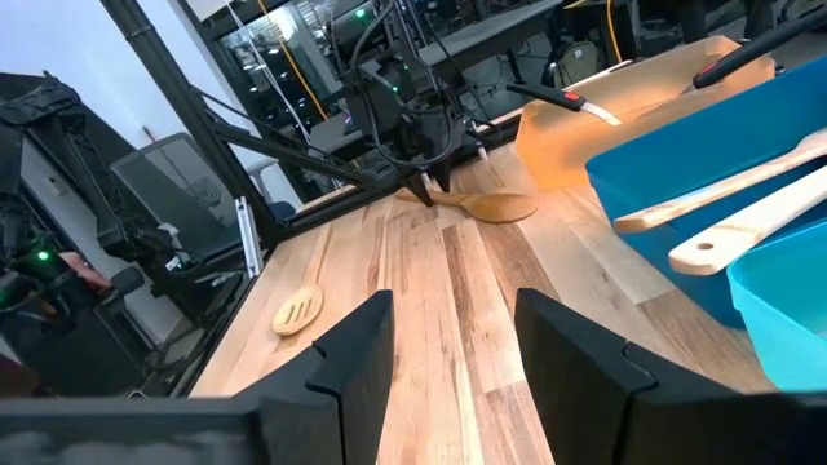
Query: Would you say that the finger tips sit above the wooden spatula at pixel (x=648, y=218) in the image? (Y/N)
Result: N
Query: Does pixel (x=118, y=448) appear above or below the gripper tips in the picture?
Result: below
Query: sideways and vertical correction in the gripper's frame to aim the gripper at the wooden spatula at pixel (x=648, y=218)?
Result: right 11.6 centimetres, then down 2.1 centimetres
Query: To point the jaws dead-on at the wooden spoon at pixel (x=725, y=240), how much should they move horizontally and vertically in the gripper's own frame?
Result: right 14.4 centimetres, then down 2.4 centimetres
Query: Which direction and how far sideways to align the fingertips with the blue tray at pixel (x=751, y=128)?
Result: right 28.7 centimetres
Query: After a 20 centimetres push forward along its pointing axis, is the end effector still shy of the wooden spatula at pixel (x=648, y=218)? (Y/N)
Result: N
